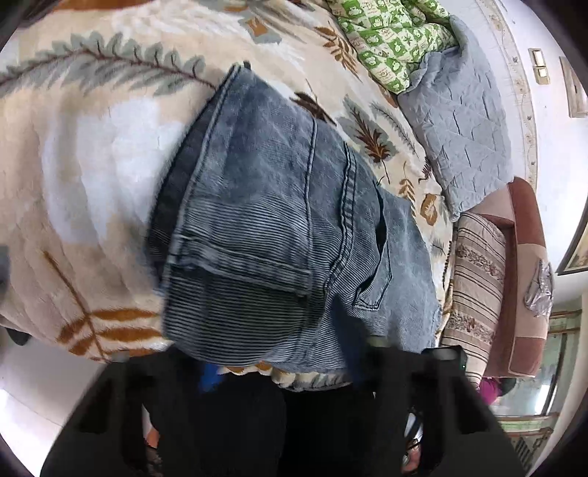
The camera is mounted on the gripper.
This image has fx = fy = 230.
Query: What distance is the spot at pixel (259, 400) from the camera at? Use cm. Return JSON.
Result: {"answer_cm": 17.4}
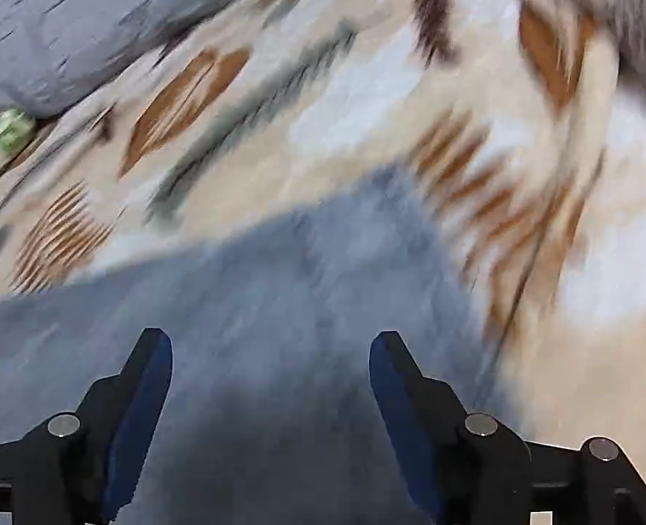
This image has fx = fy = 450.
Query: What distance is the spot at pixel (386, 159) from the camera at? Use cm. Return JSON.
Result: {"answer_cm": 26.2}
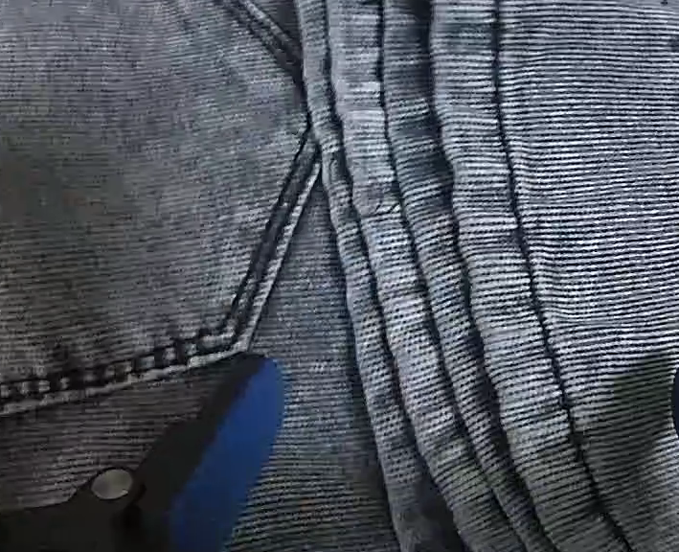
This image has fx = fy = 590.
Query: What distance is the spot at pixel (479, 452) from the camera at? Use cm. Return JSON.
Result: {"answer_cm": 10.6}
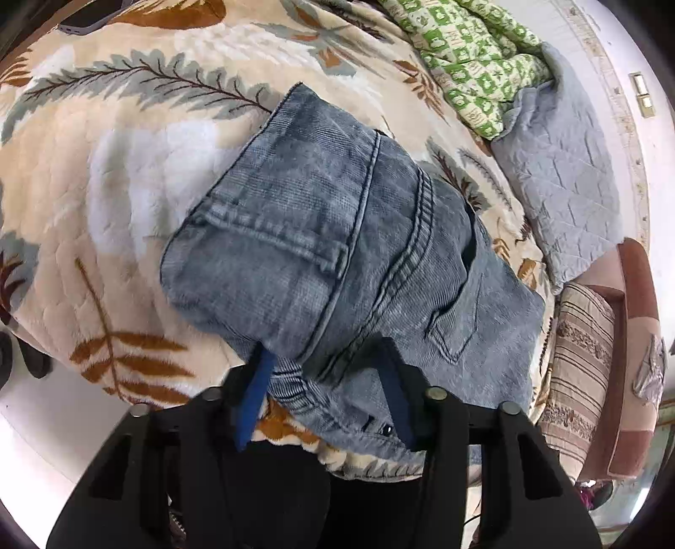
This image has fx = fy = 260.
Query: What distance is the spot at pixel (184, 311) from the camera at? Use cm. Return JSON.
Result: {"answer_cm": 11.0}
